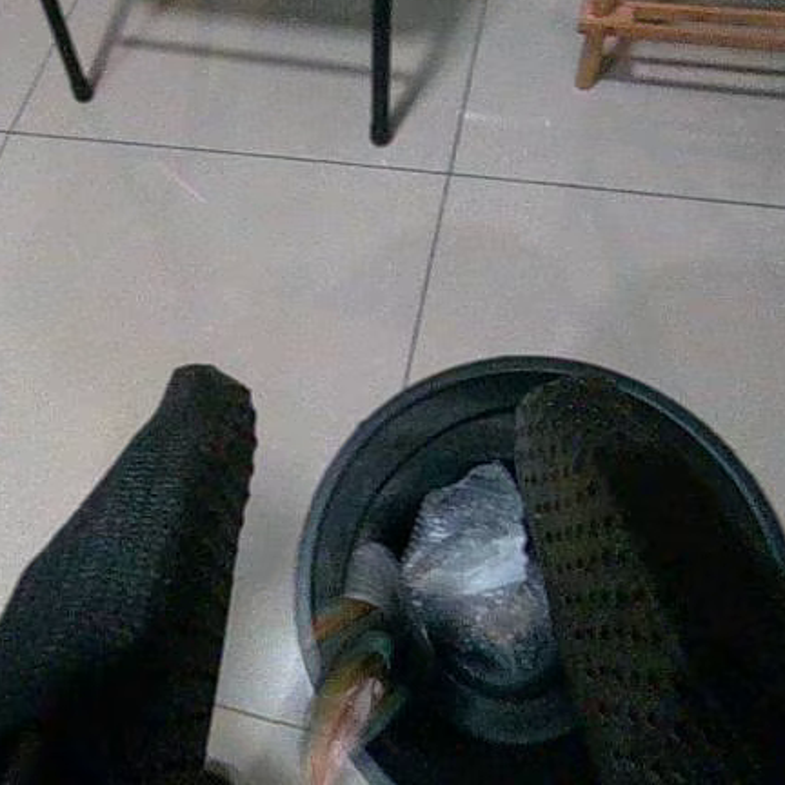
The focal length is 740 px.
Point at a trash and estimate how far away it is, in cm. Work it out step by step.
Location: (475, 593)
Endpoints: (446, 487), (498, 688)
Size in pixels = √((498 - 446)² + (688 - 487)²) = 208 px
Actual size ≈ 16.2 cm
Depth = focal length · actual size / size in pixels = 740 · 16.2 / 208 = 57.6 cm
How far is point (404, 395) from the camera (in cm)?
44.3
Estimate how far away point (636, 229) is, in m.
0.741
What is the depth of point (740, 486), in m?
0.386
